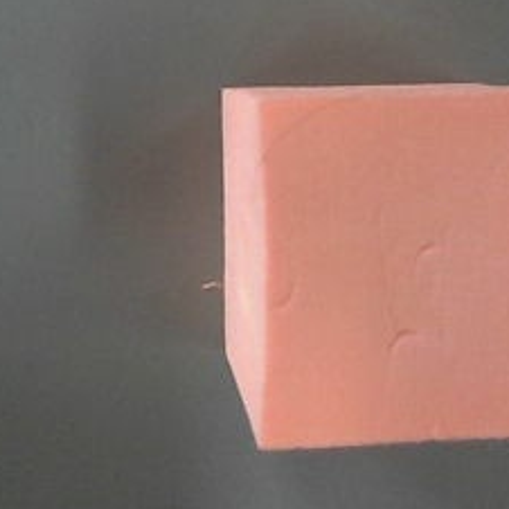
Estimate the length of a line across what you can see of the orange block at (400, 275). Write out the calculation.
Real span ≈ 6.2 cm
Opposite edges: (400, 86), (400, 440)
Apparent span = 440 − 86 = 354 px
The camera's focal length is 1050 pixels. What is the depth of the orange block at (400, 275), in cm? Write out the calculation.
Distance = focal length × real span / apparent span = 1050 × 6.2 / 354 = 18.4 cm
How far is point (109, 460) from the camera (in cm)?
24.6
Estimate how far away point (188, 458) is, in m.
0.247
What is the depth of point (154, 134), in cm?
24.1
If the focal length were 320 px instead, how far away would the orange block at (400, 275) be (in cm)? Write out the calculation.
Distance = focal length × real span / apparent span = 320 × 6.2 / 354 = 5.6 cm
